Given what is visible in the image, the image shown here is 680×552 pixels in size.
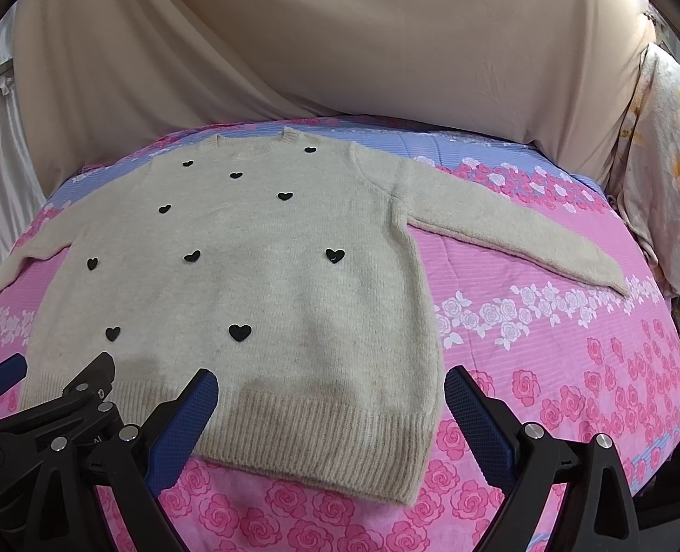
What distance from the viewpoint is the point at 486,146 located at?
0.53 m

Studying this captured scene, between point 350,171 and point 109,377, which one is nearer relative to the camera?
point 109,377

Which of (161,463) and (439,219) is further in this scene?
(439,219)

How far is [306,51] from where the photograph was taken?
422mm

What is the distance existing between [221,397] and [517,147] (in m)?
0.75

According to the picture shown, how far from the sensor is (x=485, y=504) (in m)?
0.15

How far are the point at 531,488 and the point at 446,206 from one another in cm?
35.3

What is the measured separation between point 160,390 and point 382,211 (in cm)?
29.8

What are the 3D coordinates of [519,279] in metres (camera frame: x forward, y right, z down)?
(0.299, 0.217, 0.001)

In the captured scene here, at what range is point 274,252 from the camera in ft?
0.94

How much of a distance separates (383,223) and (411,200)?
64mm

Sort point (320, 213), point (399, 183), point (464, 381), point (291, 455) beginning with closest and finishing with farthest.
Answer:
point (464, 381) → point (291, 455) → point (320, 213) → point (399, 183)

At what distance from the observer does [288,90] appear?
1.708 feet

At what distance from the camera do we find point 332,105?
1.839 feet

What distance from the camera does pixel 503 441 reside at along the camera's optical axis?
0.06 meters

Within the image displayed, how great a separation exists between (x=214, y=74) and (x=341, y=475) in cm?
68.6

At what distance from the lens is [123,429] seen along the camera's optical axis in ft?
0.19

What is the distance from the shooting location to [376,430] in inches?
7.01

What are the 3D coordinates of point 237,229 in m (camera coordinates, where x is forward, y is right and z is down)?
(0.310, -0.116, -0.054)

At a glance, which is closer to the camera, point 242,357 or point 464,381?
point 464,381

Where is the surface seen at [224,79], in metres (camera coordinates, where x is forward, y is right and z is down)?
(0.469, -0.240, -0.422)

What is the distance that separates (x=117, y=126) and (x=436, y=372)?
796 millimetres

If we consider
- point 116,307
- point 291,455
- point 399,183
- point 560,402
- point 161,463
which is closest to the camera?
point 161,463
